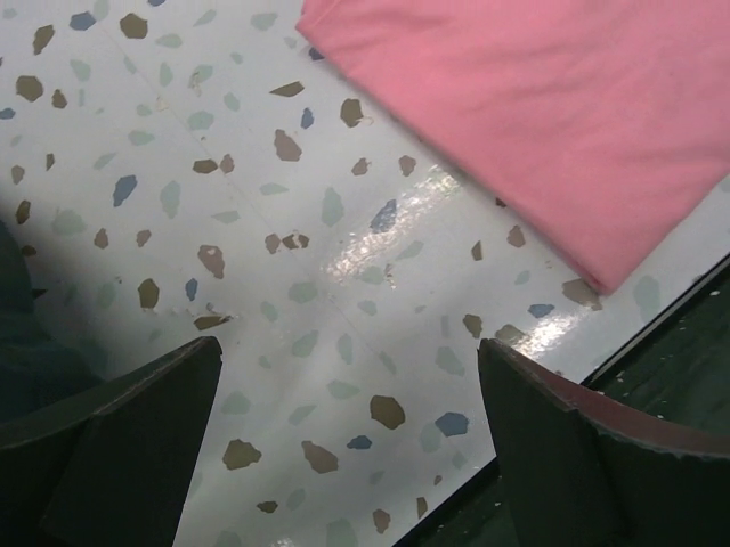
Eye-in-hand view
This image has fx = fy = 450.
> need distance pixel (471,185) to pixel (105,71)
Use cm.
22 cm
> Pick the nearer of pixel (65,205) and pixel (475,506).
Pixel (475,506)
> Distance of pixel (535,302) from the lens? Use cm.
22 cm
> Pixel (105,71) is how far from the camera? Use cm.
25 cm
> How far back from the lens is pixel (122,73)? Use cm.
25 cm
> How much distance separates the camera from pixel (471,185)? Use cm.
23 cm
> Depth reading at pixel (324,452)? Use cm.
22 cm
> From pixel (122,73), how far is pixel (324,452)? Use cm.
24 cm
